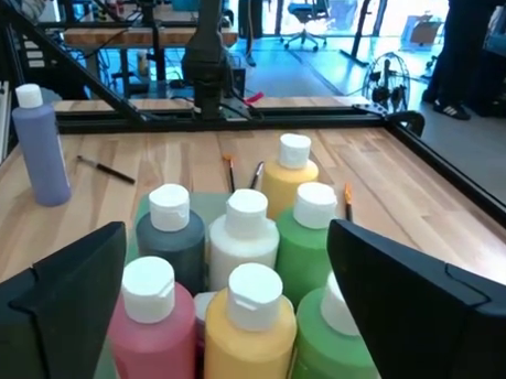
Q1. After rotating the image 360 degrees, does the yellow bottle at x=251, y=323 appear to the left of the lavender-blue bottle at x=33, y=114? Return JSON.
A1. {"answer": "no"}

Q2. In the OpenGL convention, where the camera looks down the negative z axis, which object has a z value nearer to zero, the lavender-blue bottle at x=33, y=114 or the yellow bottle at x=251, y=323? Return JSON.
A2. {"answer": "the yellow bottle"}

Q3. If the picture loses rows of pixels from its bottom, does the yellow bottle at x=251, y=323 outlast the lavender-blue bottle at x=33, y=114? Return JSON.
A3. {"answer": "no"}

Q4. If you number the objects in this photo along a horizontal line so that the yellow bottle at x=251, y=323 gets a larger number than the lavender-blue bottle at x=33, y=114, do you start counting from the right or left? Return JSON.
A4. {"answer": "left"}

